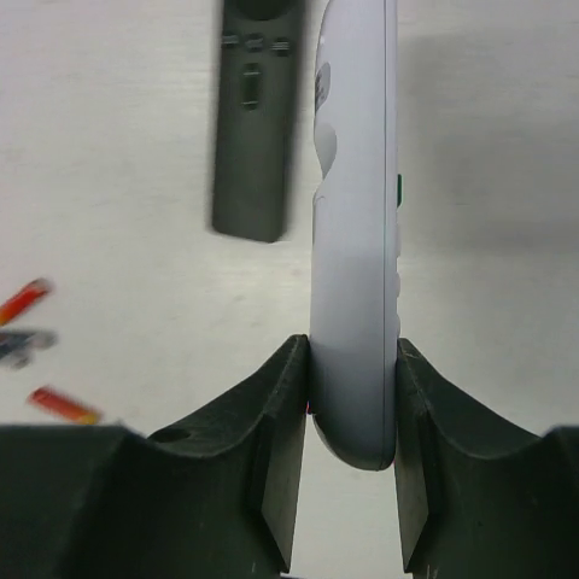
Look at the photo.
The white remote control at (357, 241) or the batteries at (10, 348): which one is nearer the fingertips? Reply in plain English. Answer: I'd say the white remote control.
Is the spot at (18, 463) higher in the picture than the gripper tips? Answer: No.
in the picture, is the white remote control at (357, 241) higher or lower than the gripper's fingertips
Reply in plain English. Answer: In the picture, the white remote control at (357, 241) appears higher than the gripper's fingertips.
